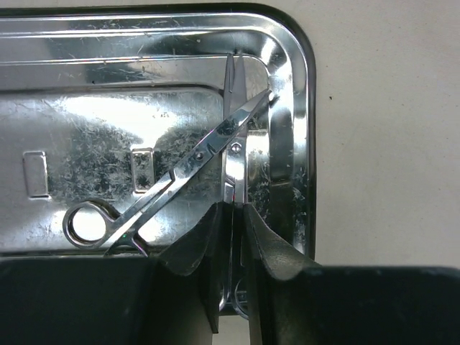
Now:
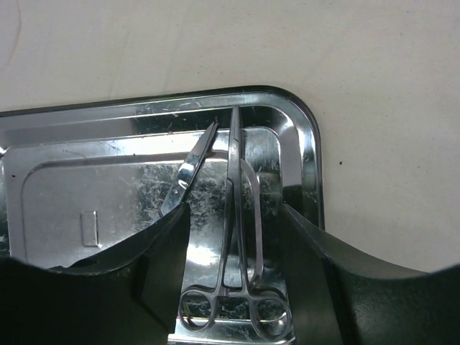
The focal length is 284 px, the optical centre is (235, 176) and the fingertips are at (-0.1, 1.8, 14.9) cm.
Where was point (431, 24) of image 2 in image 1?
out of view
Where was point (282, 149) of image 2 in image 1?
[271, 82]
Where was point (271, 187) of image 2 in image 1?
[257, 122]
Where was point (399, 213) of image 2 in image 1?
[383, 152]
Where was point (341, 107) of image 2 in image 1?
[333, 39]
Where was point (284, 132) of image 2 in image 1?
[274, 63]
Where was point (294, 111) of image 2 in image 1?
[286, 39]
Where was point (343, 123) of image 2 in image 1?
[335, 57]
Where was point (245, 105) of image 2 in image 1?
[233, 27]
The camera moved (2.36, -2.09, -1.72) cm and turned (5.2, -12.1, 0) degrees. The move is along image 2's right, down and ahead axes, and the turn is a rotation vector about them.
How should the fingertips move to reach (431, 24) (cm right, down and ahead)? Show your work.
Same point in image 1: out of view, so can't triangulate
Estimated depth ≈ 14.7 cm
Right of the camera ≈ 10.3 cm
Down from the camera ≈ -8.0 cm
From the fingertips = (right, down, depth) - fingertips = (10.3, -8.0, 14.7) - (-0.1, 1.8, 14.9) = (10.4, -9.8, -0.2) cm
Would closing now pinch that exact spot? no
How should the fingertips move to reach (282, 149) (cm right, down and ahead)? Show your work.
Same point in image 1: (271, 82)
Lens distortion: small
Without the rotation = (271, 82) rotated by (-5.2, 12.1, 0) degrees = (333, 106)
Parallax in x = 333 - 282 = 51 px
Pixels from centre = 333 - 235 = 98 px
Depth = (focal length · move right - pixels from centre · move ahead) / parallax = (284 · 2.36 - 98 · (-1.72)) / 51 = (670.24 - (-168.56)) / 51 = 838.8 / 51 = 16.4 cm
Right of the camera = (x - centre x) · depth / focal length = (282 - 235) · 16.4 / 284 = 2.7 cm
Down from the camera = (y - centre y) · depth / focal length = (149 - 176) · 16.4 / 284 = -1.6 cm
From the fingertips = (right, down, depth) - fingertips = (2.7, -1.6, 16.4) - (-0.1, 1.8, 14.9) = (2.8, -3.4, 1.5) cm
Would closing now pinch that exact spot? no
